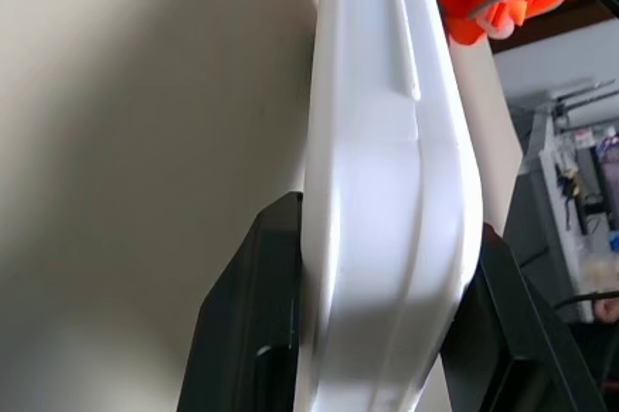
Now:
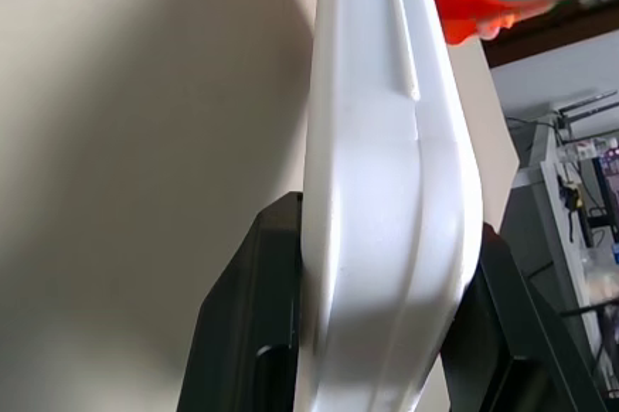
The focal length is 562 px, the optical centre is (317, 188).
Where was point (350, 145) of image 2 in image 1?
moved
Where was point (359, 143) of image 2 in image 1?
moved
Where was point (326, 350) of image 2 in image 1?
on the gripper
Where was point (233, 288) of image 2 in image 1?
on the gripper
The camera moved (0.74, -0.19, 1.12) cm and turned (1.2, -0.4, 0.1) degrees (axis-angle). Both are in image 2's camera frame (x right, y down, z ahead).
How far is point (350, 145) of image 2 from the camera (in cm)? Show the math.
Match in image 1: it moved, so can't triangulate
Estimated depth ≈ 9.3 cm
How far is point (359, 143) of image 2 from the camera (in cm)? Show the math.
Match in image 1: it moved, so can't triangulate
Estimated depth ≈ 9.4 cm
